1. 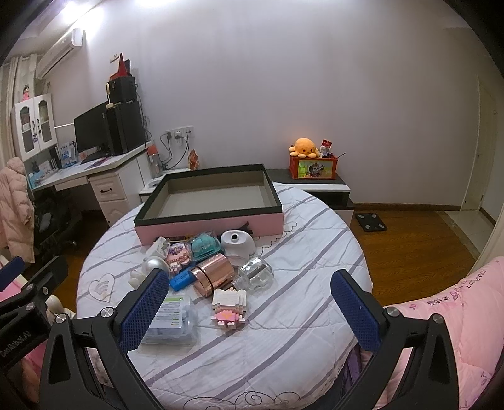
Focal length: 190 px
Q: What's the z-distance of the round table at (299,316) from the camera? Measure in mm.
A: approx. 219 millimetres
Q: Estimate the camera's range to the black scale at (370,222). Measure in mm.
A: approx. 1471 millimetres
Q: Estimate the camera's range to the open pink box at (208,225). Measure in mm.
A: approx. 339 millimetres
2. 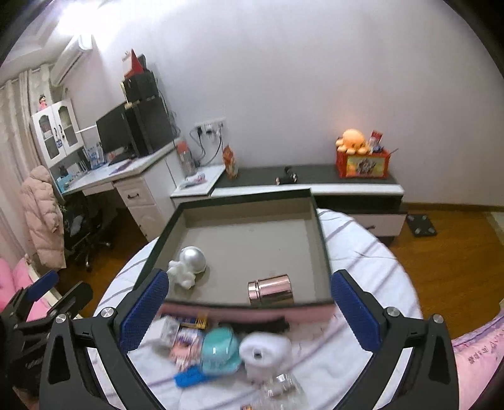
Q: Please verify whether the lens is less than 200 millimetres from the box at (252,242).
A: no
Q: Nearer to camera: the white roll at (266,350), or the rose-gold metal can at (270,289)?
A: the white roll
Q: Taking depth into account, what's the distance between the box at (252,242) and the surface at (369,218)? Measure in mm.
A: approx. 943 millimetres
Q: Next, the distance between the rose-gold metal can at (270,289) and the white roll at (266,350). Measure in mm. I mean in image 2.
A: approx. 78 millimetres
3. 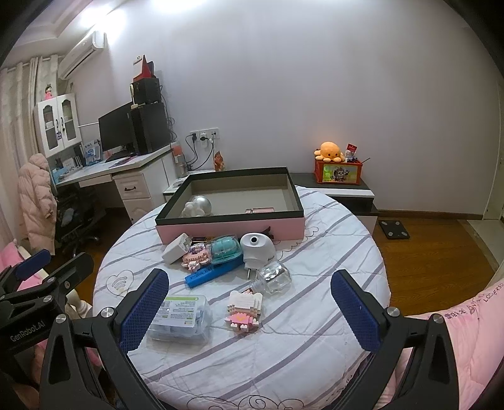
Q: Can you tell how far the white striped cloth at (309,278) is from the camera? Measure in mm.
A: approx. 270 millimetres
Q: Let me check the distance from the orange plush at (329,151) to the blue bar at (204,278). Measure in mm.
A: approx. 1186 millimetres
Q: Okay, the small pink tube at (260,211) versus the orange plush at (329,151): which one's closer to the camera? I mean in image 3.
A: the small pink tube
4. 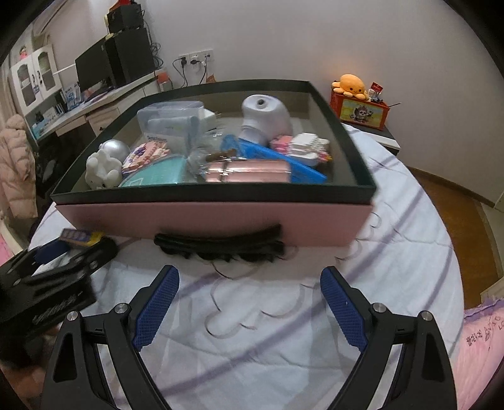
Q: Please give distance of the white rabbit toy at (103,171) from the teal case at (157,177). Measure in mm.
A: approx. 87 millimetres
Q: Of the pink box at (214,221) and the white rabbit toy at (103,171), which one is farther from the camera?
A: the white rabbit toy
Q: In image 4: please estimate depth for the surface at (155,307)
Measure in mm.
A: approx. 78 millimetres
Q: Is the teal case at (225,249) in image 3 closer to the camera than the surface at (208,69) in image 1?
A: yes
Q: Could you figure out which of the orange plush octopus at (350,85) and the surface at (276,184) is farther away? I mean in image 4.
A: the orange plush octopus at (350,85)
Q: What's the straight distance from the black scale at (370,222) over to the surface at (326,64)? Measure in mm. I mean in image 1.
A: approx. 1356 millimetres
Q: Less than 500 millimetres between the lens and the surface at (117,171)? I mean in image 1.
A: no
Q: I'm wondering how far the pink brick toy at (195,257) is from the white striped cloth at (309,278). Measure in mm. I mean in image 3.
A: approx. 181 millimetres
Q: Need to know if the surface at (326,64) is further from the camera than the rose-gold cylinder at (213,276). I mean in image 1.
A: yes
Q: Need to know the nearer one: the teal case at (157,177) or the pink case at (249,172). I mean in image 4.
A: the pink case
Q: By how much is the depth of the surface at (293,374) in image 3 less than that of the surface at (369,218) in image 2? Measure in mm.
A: 829 millimetres
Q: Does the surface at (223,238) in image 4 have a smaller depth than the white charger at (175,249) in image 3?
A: yes
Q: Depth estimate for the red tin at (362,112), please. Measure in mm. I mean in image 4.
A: approx. 824 millimetres
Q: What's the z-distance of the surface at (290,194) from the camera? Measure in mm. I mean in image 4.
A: approx. 101 millimetres
